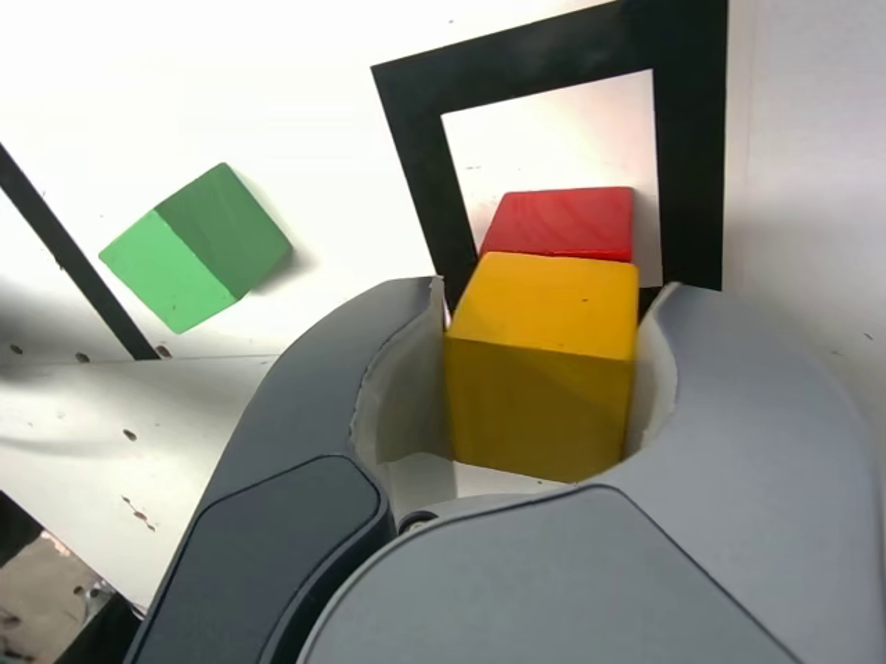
Looking from the bottom of the picture upward, is the black strip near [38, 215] seen earlier than the yellow cube near [540, 338]? no
Applying a synthetic depth-of-field filter focused right near the lens, which would lose more detail, the black strip or the yellow cube near [540, 338]? the black strip
To correct an aim that landed on the yellow cube near [540, 338] when the black strip was the target, which way in the image should it move, right or left? left
If the yellow cube near [540, 338] and the black strip exchange spots in this image, where does the black strip sit relative to the yellow cube near [540, 338], left or right? right
With image rows numbered from the top starting at zero, is the row number of the yellow cube near [540, 338] larger than that of the red cube near [561, 222]? yes
